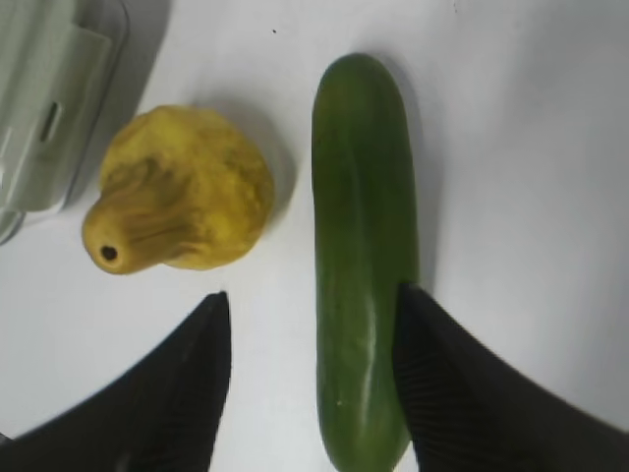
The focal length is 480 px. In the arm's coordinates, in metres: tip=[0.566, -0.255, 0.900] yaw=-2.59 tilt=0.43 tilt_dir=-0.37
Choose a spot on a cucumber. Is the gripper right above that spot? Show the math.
Cucumber: at (363, 256)
Going straight down, the gripper lands at: (354, 270)
Gap right in the picture ≈ 0.003 m
Gap up in the picture ≈ 0.005 m
Picture right, in the arm's axes = (cos(yaw), sin(yaw)) = (cos(-2.59), sin(-2.59)) = (-0.852, -0.524)
Picture up, in the arm's axes = (-sin(yaw), cos(yaw)) = (0.524, -0.852)
Move = gap right · picture right + gap up · picture up = 0.003 · (-0.852, -0.524) + 0.005 · (0.524, -0.852) = (0.000, -0.006) m
New position = tip + move = (0.566, -0.255) + (0.000, -0.006) = (0.566, -0.261) m
Distance to move = √(0.000² + (-0.006)²) = 0.006 m
Lined up (within 0.02 m)? 0.006 < 0.02, so yes
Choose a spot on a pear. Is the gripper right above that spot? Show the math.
Pear: at (182, 191)
Going straight down, the gripper lands at: (354, 270)
Gap right in the picture ≈ -0.061 m
Gap up in the picture ≈ 0.031 m
Picture right, in the arm's axes = (cos(yaw), sin(yaw)) = (cos(-2.59), sin(-2.59)) = (-0.852, -0.524)
Picture up, in the arm's axes = (-sin(yaw), cos(yaw)) = (0.524, -0.852)
Move = gap right · picture right + gap up · picture up = -0.061 · (-0.852, -0.524) + 0.031 · (0.524, -0.852) = (0.068, 0.006) m
New position = tip + move = (0.566, -0.255) + (0.068, 0.006) = (0.634, -0.249) m
Distance to move = √(0.068² + 0.006²) = 0.068 m
Lined up (within 0.02 m)? 0.068 ≥ 0.02, so no
